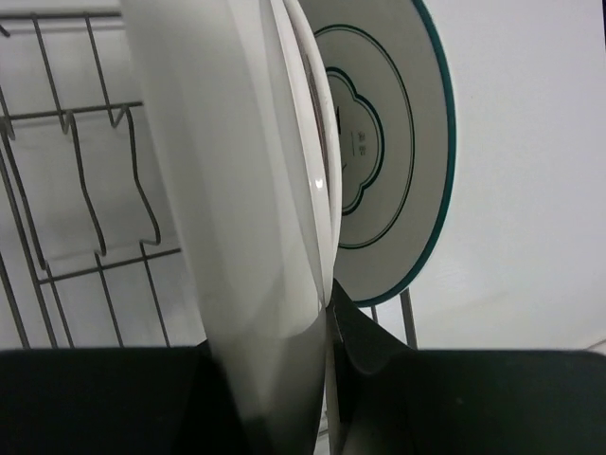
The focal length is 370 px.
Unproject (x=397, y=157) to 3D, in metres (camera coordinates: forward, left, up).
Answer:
(0.188, -0.044, 0.037)

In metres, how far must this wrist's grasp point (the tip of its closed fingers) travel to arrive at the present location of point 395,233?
0.070

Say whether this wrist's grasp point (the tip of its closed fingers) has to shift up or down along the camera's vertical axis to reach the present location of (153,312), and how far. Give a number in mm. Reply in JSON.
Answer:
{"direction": "down", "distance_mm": 42}

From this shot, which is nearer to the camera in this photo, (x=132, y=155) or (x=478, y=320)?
(x=132, y=155)

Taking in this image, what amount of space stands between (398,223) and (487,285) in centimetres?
26.9

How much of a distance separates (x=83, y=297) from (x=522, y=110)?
18.29 inches

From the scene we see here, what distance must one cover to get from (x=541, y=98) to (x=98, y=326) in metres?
0.498

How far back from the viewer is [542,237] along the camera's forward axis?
43.3 centimetres

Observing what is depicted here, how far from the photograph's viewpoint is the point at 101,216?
0.279 meters

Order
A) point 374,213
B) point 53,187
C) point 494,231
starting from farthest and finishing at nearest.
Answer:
point 494,231 > point 53,187 > point 374,213

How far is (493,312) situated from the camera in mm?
415

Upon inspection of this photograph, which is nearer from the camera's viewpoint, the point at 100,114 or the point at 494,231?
the point at 100,114

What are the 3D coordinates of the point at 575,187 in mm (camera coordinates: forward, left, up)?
(447, -322, 54)

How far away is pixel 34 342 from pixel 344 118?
27.1cm

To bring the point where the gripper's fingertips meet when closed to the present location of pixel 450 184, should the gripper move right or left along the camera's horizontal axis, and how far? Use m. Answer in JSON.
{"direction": "right", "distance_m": 0.059}

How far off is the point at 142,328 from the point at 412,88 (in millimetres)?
258

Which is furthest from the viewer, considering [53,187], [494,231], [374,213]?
[494,231]

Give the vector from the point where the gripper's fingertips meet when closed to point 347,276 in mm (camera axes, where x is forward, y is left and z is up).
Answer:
(83, -26, -6)

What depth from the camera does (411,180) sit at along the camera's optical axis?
0.182 meters

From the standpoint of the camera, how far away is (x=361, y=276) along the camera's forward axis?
219 millimetres

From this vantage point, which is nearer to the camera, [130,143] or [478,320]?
[130,143]

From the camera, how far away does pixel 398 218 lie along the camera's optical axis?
0.642ft

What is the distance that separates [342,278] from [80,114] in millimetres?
224

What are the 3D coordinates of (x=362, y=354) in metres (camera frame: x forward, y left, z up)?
(0.073, -0.010, -0.024)

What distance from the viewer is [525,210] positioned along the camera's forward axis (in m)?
0.421

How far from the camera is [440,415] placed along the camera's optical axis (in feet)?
0.100

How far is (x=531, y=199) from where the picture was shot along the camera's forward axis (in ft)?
1.390
